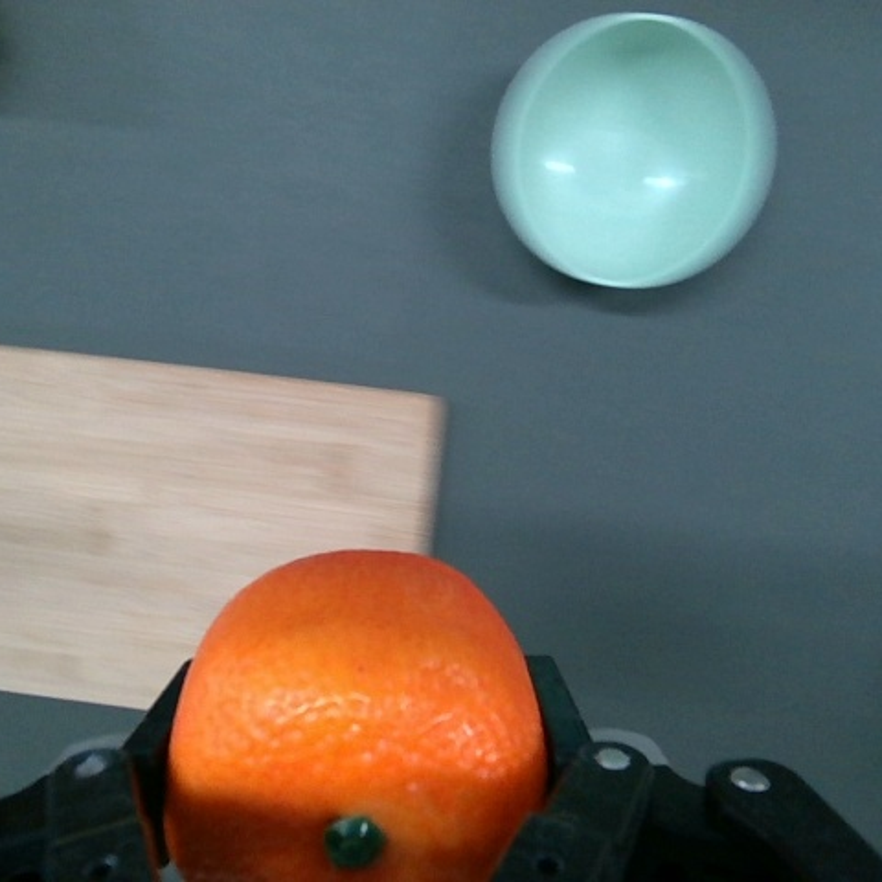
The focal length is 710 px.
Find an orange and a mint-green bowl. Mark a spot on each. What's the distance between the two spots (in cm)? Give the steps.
Orange: at (357, 739), depth ~ 10.8 cm
Mint-green bowl: at (634, 133), depth ~ 40.4 cm
Offset in the image plane ~ 26.1 cm
Depth offset = 40.4 - 10.8 = 29.6 cm
Total distance = sqrt(offset in the image plane**2 + depth offset**2) = sqrt(26.1**2 + 29.6**2) = 39.5 cm
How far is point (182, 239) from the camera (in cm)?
44.0
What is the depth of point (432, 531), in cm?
47.1
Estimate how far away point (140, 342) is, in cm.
45.4
